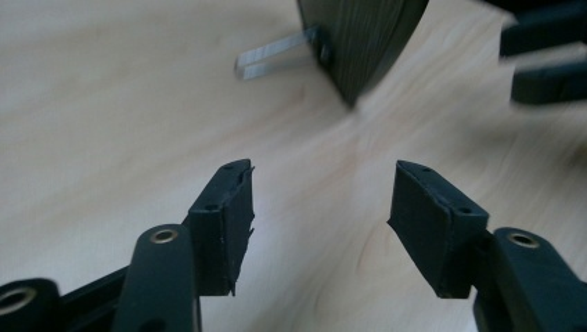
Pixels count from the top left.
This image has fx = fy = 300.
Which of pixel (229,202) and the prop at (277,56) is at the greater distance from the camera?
prop at (277,56)
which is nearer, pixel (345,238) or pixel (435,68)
pixel (345,238)
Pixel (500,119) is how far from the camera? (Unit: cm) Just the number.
23.2
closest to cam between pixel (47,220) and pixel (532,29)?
pixel (47,220)
